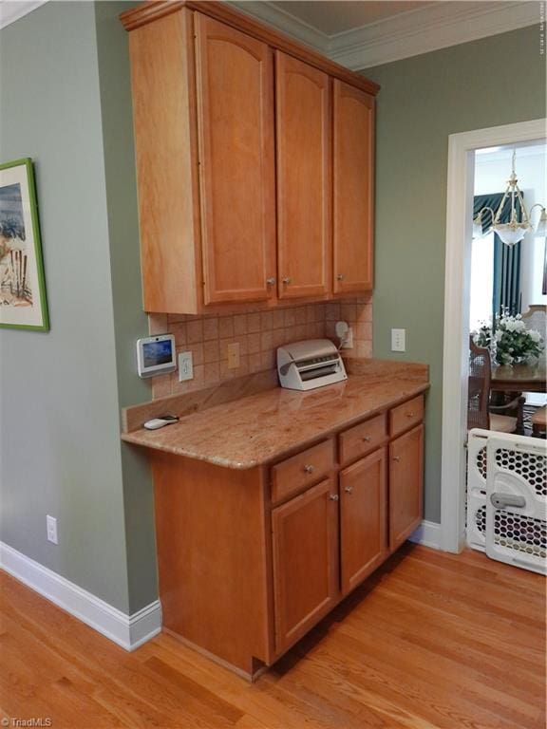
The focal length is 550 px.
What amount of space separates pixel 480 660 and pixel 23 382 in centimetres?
224

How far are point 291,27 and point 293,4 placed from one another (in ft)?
0.47

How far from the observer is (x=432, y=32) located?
2633mm

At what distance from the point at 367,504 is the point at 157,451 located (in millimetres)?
977

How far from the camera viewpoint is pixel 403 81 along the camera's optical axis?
279 cm

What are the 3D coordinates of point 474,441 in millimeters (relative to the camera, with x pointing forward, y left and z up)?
(2912, -1055, -407)

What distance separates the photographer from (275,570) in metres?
1.95

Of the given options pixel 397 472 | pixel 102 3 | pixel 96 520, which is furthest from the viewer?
pixel 397 472

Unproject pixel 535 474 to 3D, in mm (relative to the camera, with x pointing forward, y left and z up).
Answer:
(2729, -1288, -540)

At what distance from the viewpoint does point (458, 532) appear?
115 inches

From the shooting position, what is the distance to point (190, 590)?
2.18 m

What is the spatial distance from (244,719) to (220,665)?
278 millimetres

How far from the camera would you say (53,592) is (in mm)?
2553

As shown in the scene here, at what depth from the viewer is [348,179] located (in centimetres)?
273

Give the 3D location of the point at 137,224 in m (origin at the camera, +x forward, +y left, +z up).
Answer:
(2.09, 0.51, 0.53)

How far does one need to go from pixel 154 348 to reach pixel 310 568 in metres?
1.04

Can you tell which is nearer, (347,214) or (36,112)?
(36,112)

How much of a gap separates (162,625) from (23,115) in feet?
7.14

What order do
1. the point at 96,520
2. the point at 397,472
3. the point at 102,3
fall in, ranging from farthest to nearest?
1. the point at 397,472
2. the point at 96,520
3. the point at 102,3

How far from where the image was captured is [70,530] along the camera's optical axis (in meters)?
2.42

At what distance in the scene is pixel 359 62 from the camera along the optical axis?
289 cm

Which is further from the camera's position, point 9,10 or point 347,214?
point 347,214
